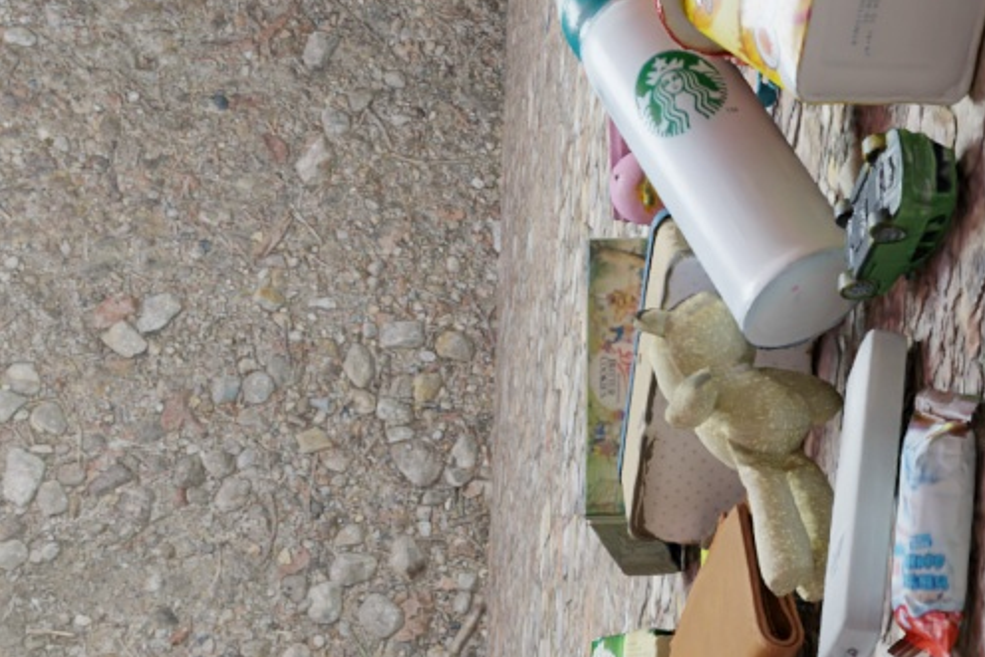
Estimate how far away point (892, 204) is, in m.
0.72
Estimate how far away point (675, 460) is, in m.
0.90
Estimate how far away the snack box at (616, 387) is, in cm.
117.5
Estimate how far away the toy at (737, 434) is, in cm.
83.0
